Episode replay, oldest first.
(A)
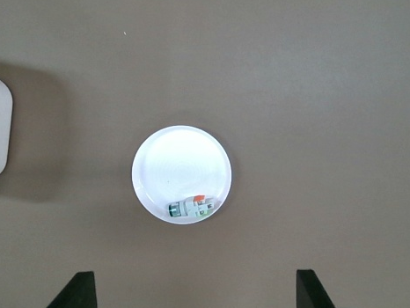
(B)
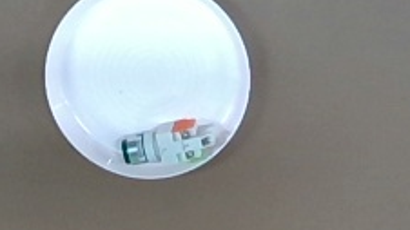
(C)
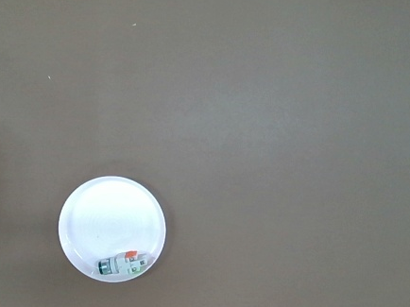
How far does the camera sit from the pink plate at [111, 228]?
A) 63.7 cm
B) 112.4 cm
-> A) 63.7 cm
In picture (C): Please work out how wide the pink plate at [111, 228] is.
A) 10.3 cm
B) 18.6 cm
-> B) 18.6 cm
